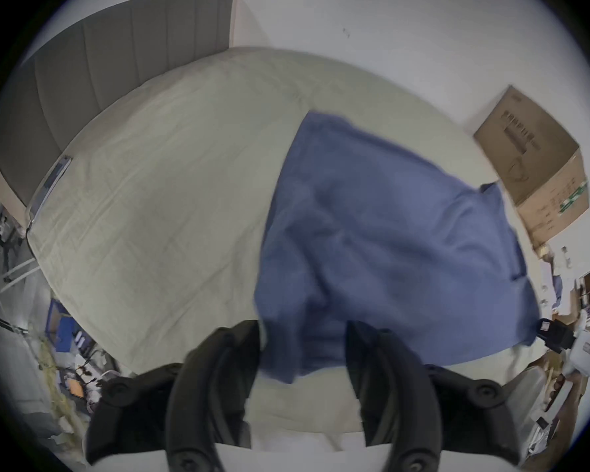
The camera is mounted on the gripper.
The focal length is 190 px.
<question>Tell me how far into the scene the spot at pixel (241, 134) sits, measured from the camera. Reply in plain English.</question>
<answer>Depth: 25.7 centimetres.</answer>
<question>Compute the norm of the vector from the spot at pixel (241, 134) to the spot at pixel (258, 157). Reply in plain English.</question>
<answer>Somewhere around 6.6 centimetres.</answer>
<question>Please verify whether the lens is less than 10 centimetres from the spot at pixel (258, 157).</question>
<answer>No.</answer>
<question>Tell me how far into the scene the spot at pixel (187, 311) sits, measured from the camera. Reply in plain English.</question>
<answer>The spot at pixel (187, 311) sits about 14.3 centimetres away.</answer>
